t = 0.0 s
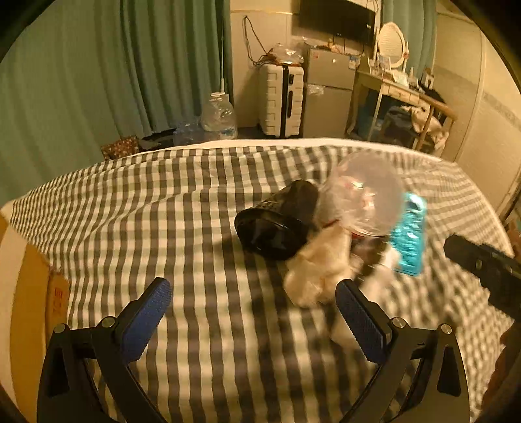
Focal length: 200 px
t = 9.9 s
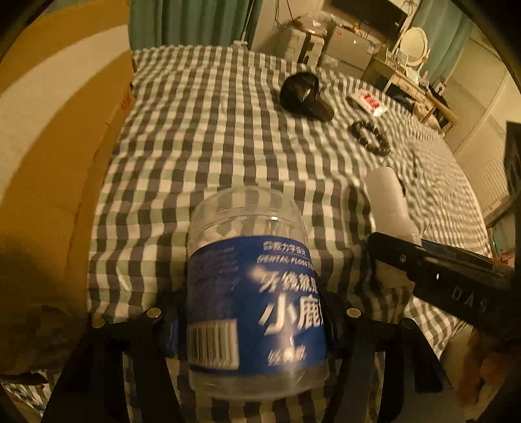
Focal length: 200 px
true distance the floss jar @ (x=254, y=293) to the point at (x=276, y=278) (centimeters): 1.0
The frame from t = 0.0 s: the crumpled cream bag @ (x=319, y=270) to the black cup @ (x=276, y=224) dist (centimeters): 4.1
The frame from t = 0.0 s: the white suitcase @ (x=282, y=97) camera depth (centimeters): 118.7
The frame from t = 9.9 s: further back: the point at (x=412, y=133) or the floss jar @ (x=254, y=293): point at (x=412, y=133)
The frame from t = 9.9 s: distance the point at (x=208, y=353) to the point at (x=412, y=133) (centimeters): 47.0
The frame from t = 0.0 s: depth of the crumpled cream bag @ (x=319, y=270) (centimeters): 11.0
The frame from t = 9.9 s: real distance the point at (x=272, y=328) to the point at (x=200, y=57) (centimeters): 35.6
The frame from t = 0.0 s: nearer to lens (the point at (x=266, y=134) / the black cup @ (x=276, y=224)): black cup @ (x=276, y=224)
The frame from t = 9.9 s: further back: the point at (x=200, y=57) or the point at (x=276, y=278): point at (x=200, y=57)
